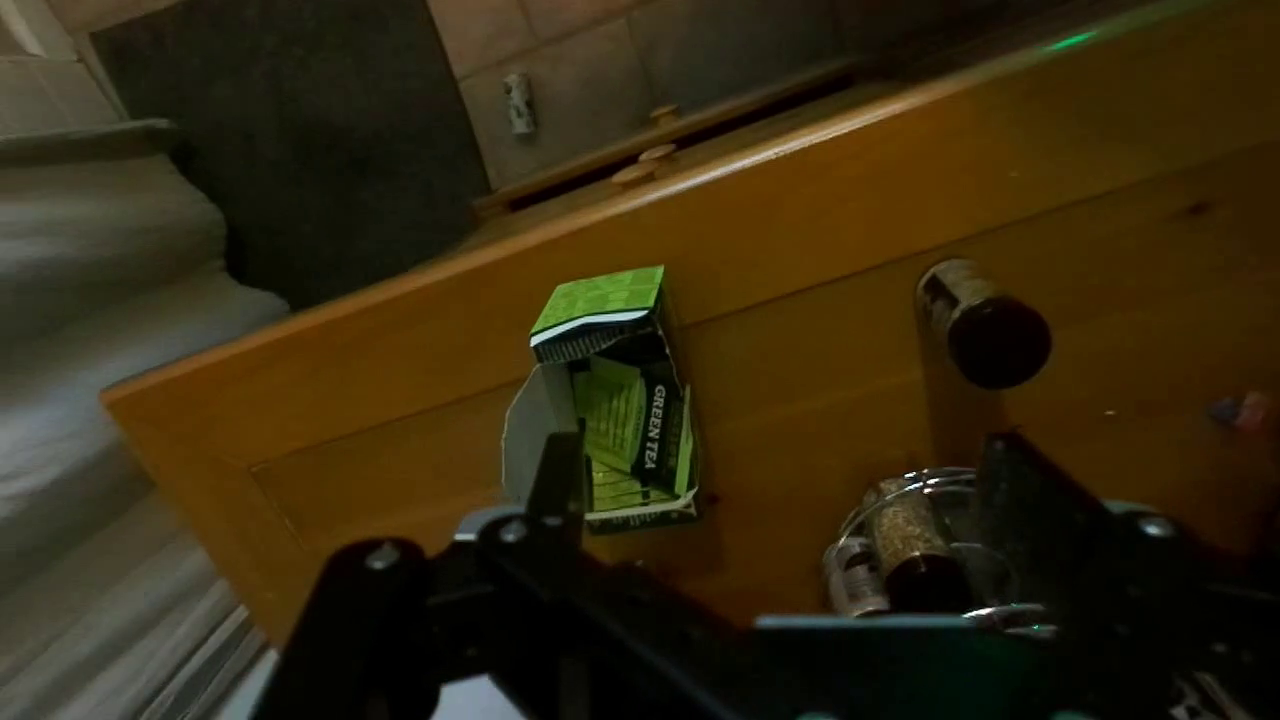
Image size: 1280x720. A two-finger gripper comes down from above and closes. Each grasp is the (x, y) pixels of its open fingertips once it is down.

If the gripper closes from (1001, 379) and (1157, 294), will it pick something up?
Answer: No

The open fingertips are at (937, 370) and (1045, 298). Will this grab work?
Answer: Yes

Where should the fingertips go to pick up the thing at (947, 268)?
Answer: [[930, 369], [1036, 280]]

